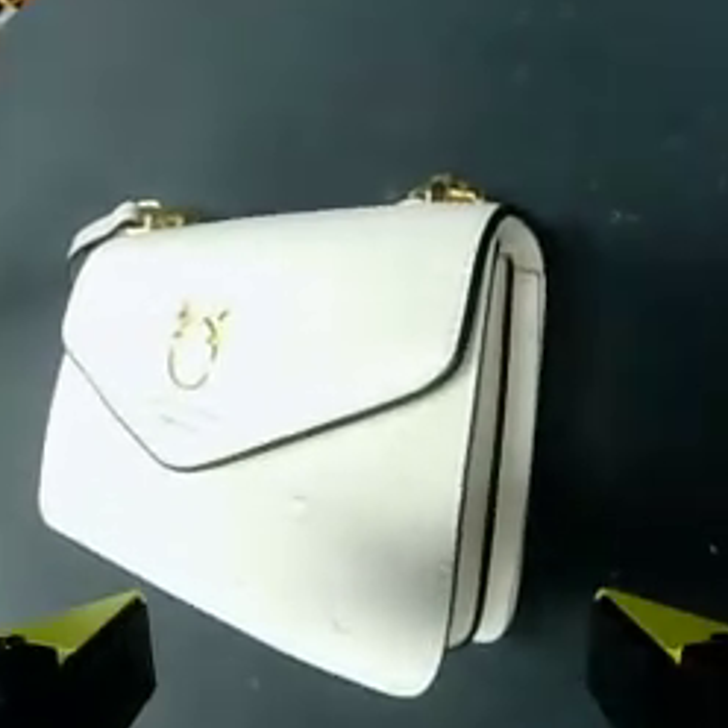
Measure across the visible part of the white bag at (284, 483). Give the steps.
Physical size ~ 13.2 cm
Edges: (267, 645), (313, 216)
Apparent size = sqrt((313 - 267)**2 + (645 - 216)**2) = 431 px
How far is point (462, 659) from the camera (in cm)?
19.9
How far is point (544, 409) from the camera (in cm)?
19.1
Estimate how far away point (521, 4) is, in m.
0.204
